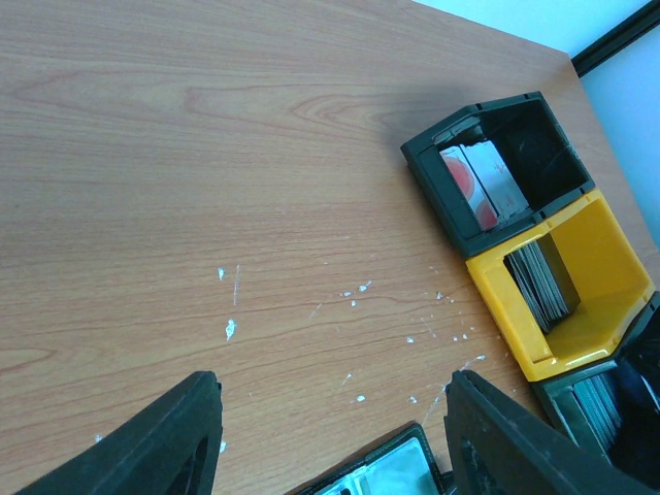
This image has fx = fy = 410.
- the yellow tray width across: 12.5 centimetres
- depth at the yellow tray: 42.8 centimetres
